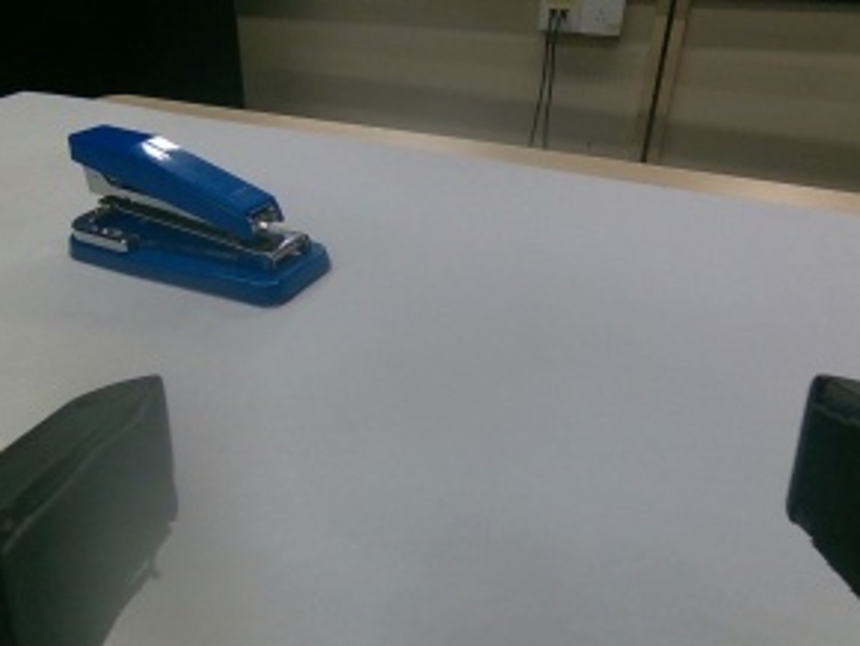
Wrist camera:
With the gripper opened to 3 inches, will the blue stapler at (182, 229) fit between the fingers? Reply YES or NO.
YES
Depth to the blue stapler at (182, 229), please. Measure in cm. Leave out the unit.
29.9
